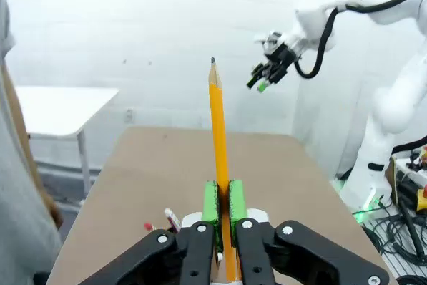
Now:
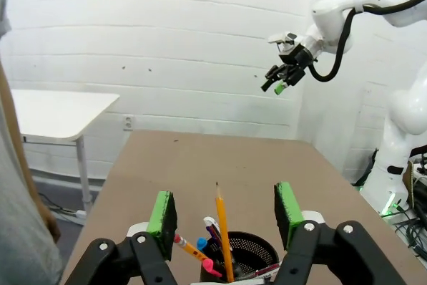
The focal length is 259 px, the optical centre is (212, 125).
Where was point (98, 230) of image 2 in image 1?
[91, 219]
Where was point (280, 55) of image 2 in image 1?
[265, 54]
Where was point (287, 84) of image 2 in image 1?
[270, 82]
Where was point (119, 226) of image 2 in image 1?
[109, 217]
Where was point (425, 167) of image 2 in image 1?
[415, 162]
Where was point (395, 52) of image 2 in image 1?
[394, 45]
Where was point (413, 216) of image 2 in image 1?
[396, 212]
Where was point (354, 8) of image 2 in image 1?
[336, 7]
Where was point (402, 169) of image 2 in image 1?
[382, 166]
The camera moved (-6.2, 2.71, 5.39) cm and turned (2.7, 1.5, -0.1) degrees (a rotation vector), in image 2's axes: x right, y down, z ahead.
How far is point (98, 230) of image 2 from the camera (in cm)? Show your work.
Same point in image 1: (91, 219)
Lens distortion: too large to triangulate
Estimated depth ≈ 36.9 cm
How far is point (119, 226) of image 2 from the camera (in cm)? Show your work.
Same point in image 1: (109, 217)
Lens distortion: too large to triangulate
Estimated depth ≈ 38.8 cm
